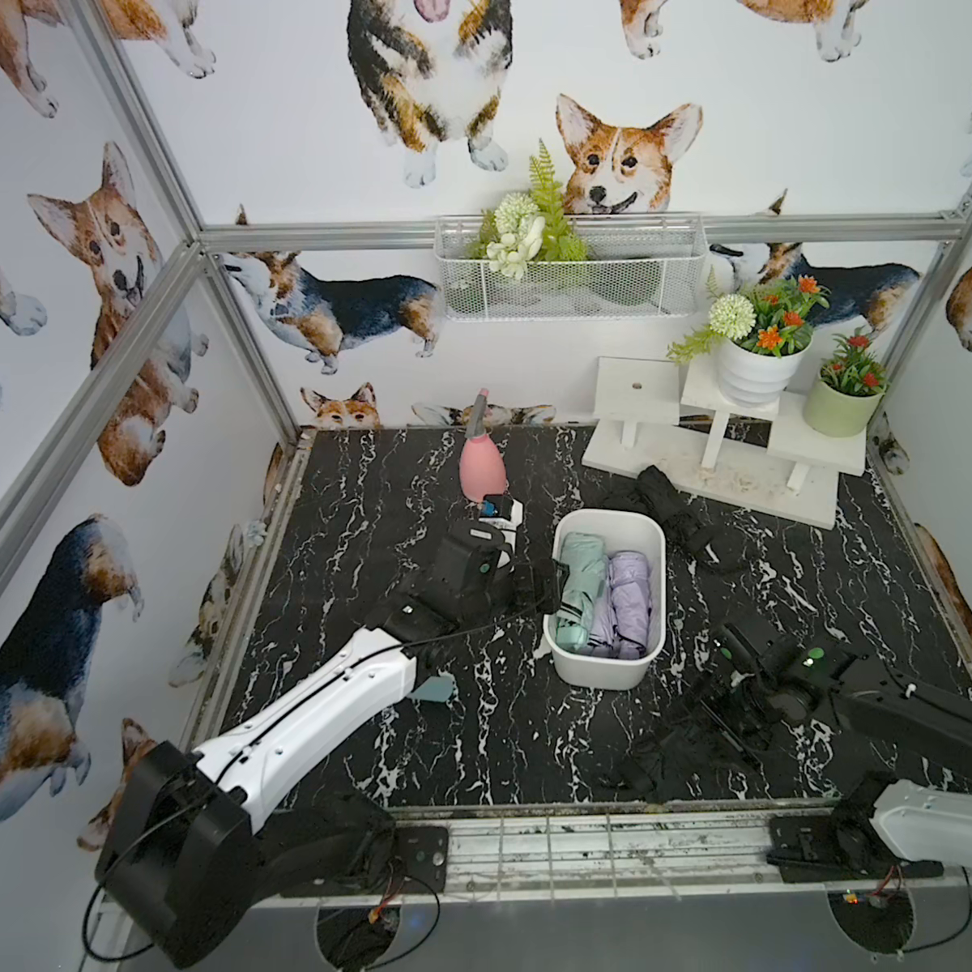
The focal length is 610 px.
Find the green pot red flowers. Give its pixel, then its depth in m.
(842, 396), 0.937 m
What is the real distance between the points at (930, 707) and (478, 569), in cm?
43.0
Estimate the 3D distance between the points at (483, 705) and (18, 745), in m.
0.518
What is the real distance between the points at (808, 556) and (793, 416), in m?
0.242
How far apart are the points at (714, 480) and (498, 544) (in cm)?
62.2
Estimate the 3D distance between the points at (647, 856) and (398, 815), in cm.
32.9
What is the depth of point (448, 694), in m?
0.876
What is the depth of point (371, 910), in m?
0.733
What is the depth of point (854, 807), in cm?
67.1
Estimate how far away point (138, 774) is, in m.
0.418
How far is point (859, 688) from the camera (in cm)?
57.1
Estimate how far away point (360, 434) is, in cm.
124.5
